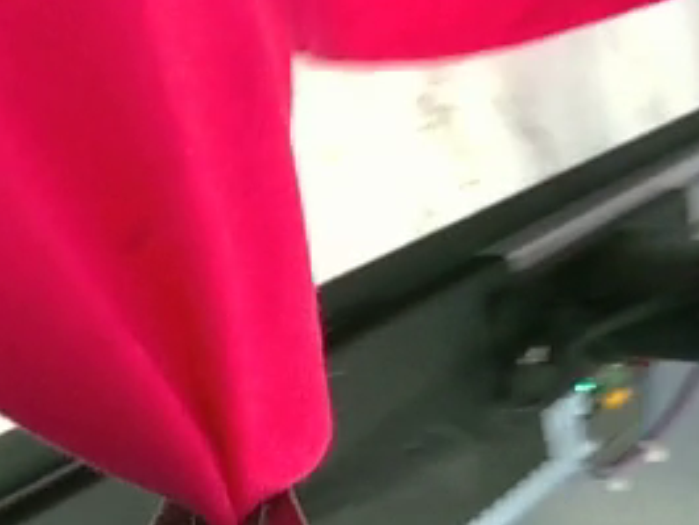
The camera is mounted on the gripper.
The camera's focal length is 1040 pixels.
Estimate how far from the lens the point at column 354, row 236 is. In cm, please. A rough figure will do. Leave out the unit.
43
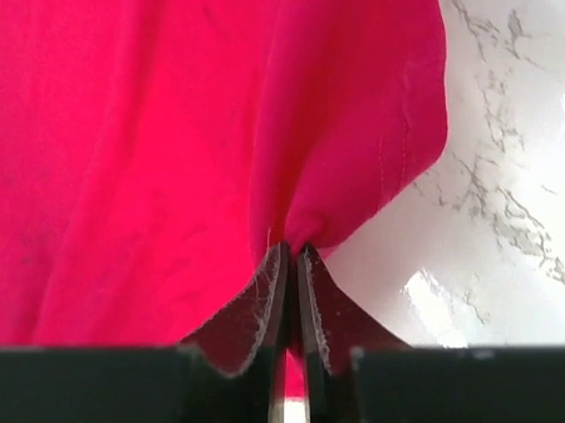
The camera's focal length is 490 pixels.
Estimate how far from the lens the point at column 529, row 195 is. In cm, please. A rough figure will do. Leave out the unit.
22
